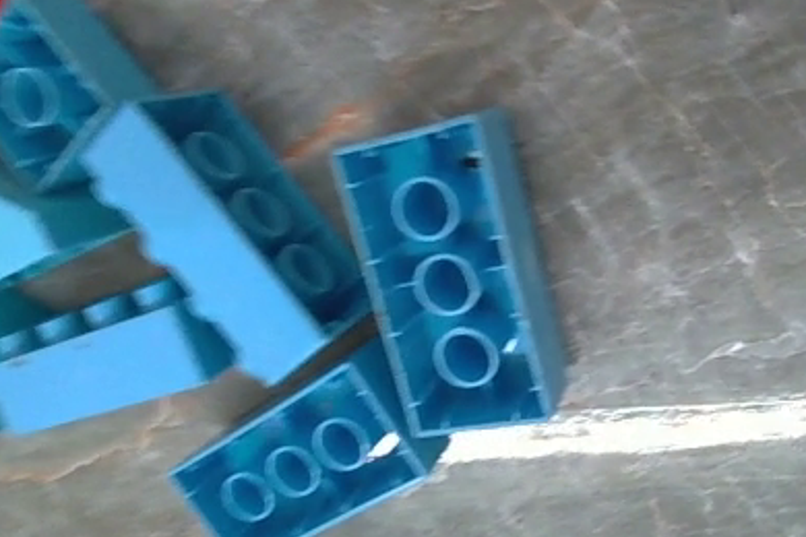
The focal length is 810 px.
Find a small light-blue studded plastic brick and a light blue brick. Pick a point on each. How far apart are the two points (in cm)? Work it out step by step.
Small light-blue studded plastic brick: at (327, 453), depth ≈ 18.6 cm
Light blue brick: at (222, 215), depth ≈ 16.3 cm
Difference in the image plane ≈ 5.5 cm
Depth difference = 18.6 − 16.3 = 2.3 cm
Total distance = √(difference in the image plane² + depth difference²) = √(5.5² + 2.3²) = 6.0 cm
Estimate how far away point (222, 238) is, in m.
0.165
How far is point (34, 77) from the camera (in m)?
0.181
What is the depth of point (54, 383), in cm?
19.1
